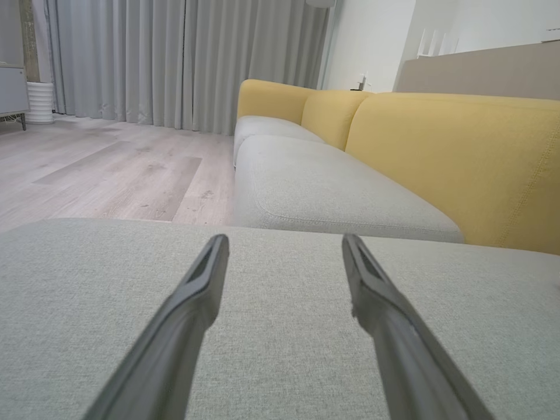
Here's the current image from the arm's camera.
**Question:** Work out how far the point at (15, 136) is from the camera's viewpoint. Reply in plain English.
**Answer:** In camera coordinates, the point at (15, 136) has a depth of 209.9 cm.

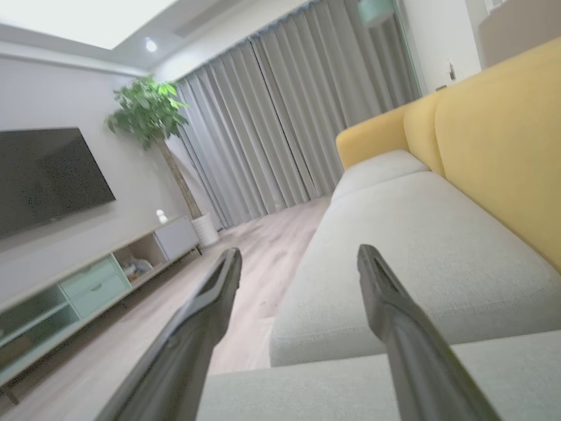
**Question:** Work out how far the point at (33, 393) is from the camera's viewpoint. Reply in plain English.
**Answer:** In camera coordinates, the point at (33, 393) has a depth of 154.5 cm.

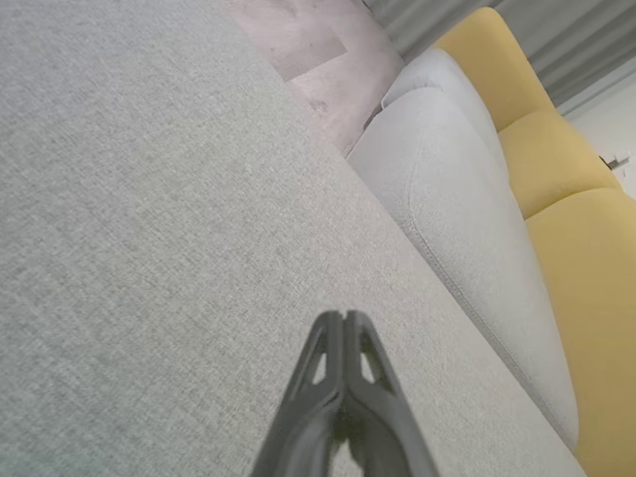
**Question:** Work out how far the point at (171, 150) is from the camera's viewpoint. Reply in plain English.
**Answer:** In camera coordinates, the point at (171, 150) has a depth of 21.9 cm.

